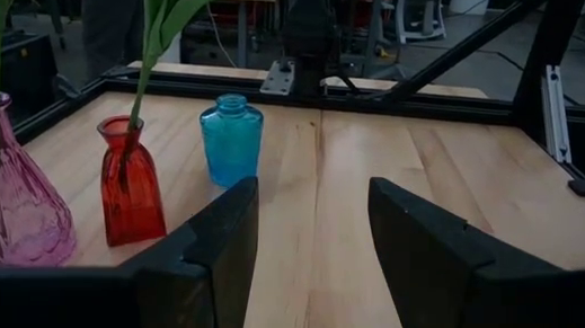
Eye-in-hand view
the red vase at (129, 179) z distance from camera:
315 millimeters
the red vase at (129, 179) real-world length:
116 millimeters
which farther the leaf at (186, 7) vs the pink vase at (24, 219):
the pink vase
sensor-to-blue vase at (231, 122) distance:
390 millimeters
